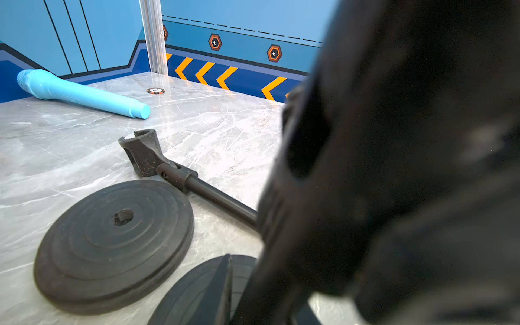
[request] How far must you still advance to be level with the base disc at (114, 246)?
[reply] 3.2 centimeters
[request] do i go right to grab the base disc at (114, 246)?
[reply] Nope
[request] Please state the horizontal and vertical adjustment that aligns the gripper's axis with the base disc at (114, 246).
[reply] 10.5 centimeters to the left; 2.9 centimeters down
